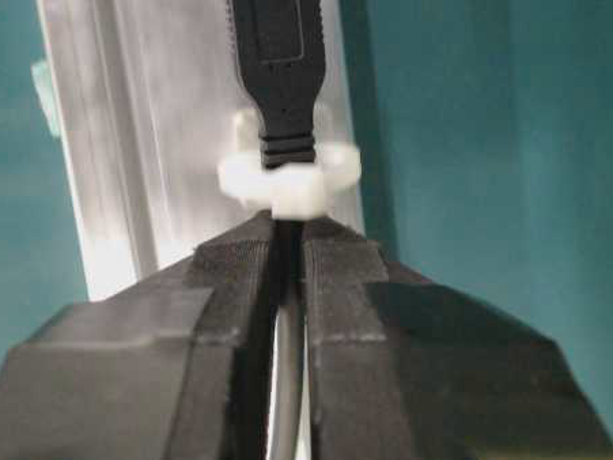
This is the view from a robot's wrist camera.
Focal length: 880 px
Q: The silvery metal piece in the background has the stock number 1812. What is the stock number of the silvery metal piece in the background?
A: The silvery metal piece's stock number is 1812.
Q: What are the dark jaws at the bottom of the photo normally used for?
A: gripping and holding objects
Q: What's the camera's distance to the point seen at column 148, row 75?
A: 18.2 cm
Q: How long would a straight line from the surface at column 237, row 8 to the point seen at column 148, row 75 be?
A: 3.8 cm
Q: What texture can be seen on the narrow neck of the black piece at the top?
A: raised horizontal ridges
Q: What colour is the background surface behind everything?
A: teal
Q: Does the surface at column 237, row 8 or the surface at column 105, row 80 sit farther from the camera?
A: the surface at column 105, row 80
Q: Depth to the surface at column 596, row 245, please.
A: 22.7 cm
